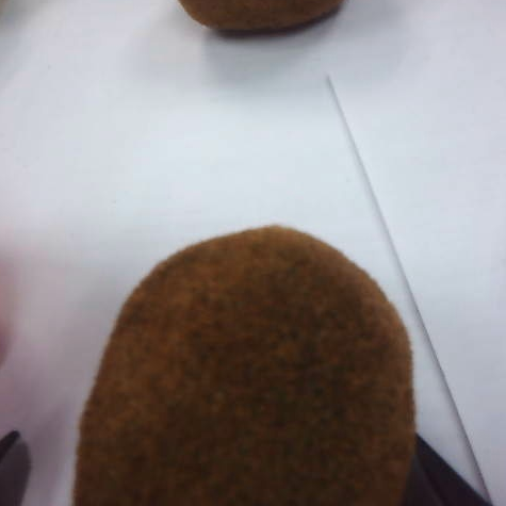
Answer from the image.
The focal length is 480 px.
**Alignment to the white paper sheet at (177, 153), two components please: lateral and vertical. Use centimeters. Round it. Say it as you would aloud.**
Two centimetres to the left, two centimetres up

**From the wrist camera's point of view, how high or low is the fuzzy brown kiwi at (253, 378) relative to the gripper's aim (centimeters)? Round it. Say it as you would aloud.**
Three centimetres up

**How far must the end effector move forward until its tips are level with the white paper sheet at (177, 153) (centimeters)? Round it. Say it as you would aloud.**
Ten centimetres

